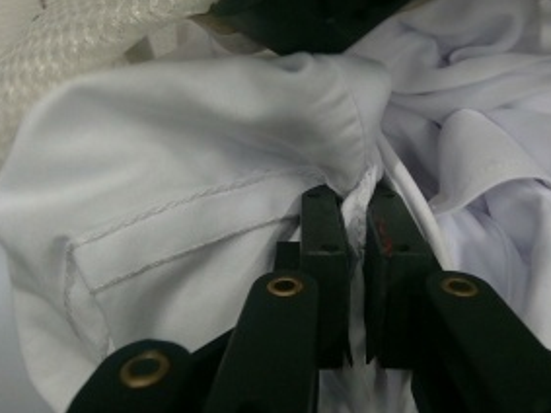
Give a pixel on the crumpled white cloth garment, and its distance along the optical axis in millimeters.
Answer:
(203, 178), 91 millimeters

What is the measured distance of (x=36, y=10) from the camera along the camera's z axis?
24.0 cm

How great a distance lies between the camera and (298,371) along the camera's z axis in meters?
0.053

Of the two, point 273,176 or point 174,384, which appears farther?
point 273,176

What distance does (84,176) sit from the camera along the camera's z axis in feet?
0.300

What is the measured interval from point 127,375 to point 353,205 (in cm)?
5.0

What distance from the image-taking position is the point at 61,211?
0.091 m

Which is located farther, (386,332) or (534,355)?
(386,332)

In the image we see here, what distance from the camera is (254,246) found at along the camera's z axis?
93 mm

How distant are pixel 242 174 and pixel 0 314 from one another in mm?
180

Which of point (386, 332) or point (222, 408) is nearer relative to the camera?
point (222, 408)

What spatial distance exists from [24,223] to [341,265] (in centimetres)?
6.6

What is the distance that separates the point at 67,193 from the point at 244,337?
0.055m

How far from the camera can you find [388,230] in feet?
0.252

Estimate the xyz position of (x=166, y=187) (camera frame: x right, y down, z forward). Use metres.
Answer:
(-0.023, -0.004, 0.091)

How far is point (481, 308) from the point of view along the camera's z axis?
0.059 metres

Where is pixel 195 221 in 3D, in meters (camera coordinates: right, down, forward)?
(-0.017, 0.003, 0.092)

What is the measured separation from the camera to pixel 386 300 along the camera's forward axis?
0.235 feet
